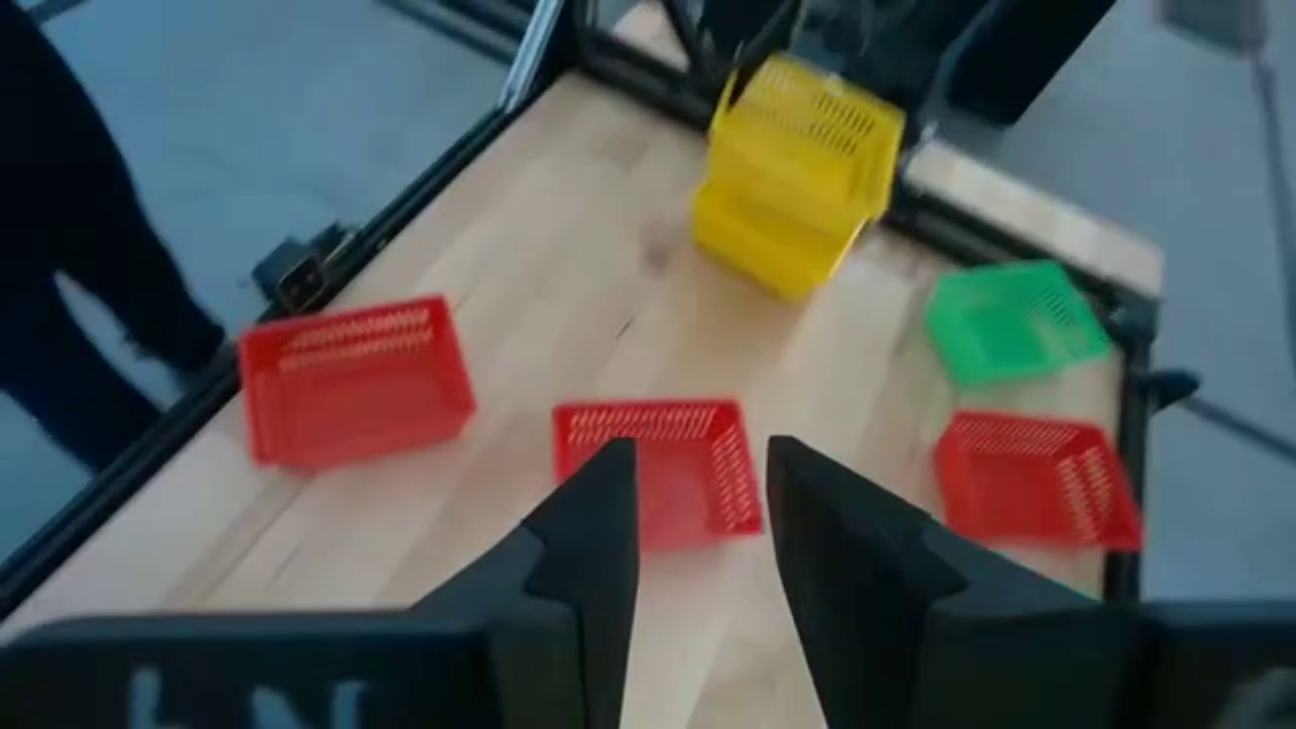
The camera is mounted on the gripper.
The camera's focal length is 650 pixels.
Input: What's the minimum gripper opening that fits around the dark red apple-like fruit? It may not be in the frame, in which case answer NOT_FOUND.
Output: NOT_FOUND
